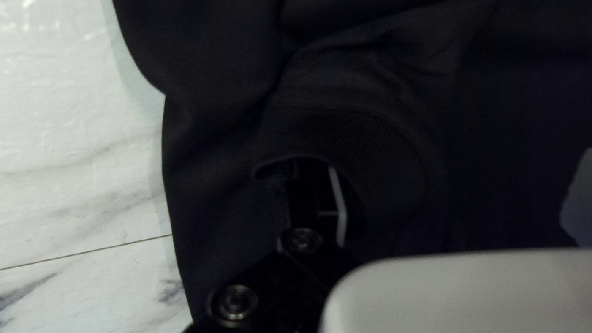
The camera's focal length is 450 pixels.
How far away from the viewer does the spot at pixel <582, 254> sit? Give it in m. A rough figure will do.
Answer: Around 0.09 m.
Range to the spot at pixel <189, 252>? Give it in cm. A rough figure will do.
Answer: Around 19 cm.
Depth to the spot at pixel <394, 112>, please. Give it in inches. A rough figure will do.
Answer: Around 6 in.
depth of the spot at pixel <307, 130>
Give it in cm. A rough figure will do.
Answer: Around 15 cm.
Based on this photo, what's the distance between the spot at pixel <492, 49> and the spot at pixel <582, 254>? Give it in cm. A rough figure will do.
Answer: Around 15 cm.
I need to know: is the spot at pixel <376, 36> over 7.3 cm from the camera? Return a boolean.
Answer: True
